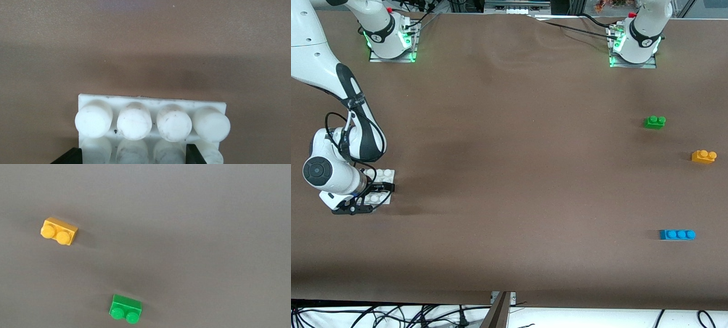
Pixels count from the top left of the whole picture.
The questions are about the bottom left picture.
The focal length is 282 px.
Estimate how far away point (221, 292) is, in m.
0.607
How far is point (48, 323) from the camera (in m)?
0.639
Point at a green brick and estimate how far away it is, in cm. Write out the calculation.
Position in the image: (125, 309)
Endpoints: (111, 305), (141, 314)
Apparent span = √((141 − 111)² + (314 − 305)²) = 31 px
Real span ≈ 6.5 cm
Depth = focal length × real span ÷ apparent span = 282 × 6.5 ÷ 31 = 59.1 cm
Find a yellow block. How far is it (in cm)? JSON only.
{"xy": [59, 231], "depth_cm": 54.0}
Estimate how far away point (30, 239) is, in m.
0.594
